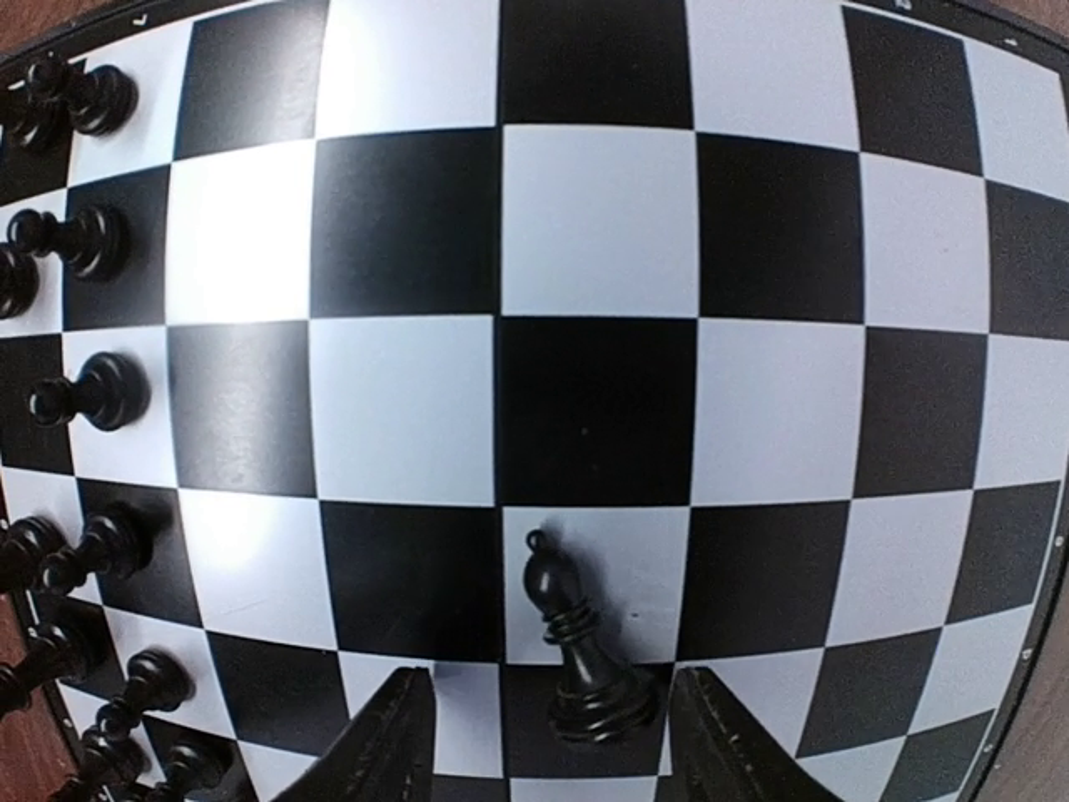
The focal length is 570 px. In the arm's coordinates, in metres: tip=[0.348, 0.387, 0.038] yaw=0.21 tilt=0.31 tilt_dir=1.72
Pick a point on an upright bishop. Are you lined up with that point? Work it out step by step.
Upright bishop: at (578, 645)
Going straight down, the gripper lands at: (552, 700)
Gap right in the image ≈ 0.005 m
Gap up in the image ≈ 0.012 m
Image right, in the arm's axes = (cos(yaw), sin(yaw)) = (cos(0.21), sin(0.21)) = (0.978, 0.208)
Image up, in the arm's axes = (-sin(yaw), cos(yaw)) = (-0.208, 0.978)
Move = gap right × image right + gap up × image up = 0.005 × (0.978, 0.208) + 0.012 × (-0.208, 0.978) = (0.002, 0.013) m
New position = tip + move = (0.348, 0.387) + (0.002, 0.013) = (0.350, 0.400) m
Length of the move = √(0.002² + 0.013²) = 0.013 m
Lined up (within 0.02 m)? 0.013 < 0.02, so yes
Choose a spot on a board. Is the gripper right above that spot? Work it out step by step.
Board: at (603, 216)
Going straight down, the gripper lands at: (552, 700)
Gap right in the image ≈ 0.010 m
Gap up in the image ≈ 0.083 m
Image right, in the arm's axes = (cos(yaw), sin(yaw)) = (cos(0.21), sin(0.21)) = (0.978, 0.208)
Image up, in the arm's axes = (-sin(yaw), cos(yaw)) = (-0.208, 0.978)
Move = gap right × image right + gap up × image up = 0.010 × (0.978, 0.208) + 0.083 × (-0.208, 0.978) = (-0.007, 0.083) m
New position = tip + move = (0.348, 0.387) + (-0.007, 0.083) = (0.341, 0.470) m
Length of the move = √((-0.007)² + 0.083²) = 0.083 m
Lined up (within 0.02 m)? 0.083 ≥ 0.02, so no
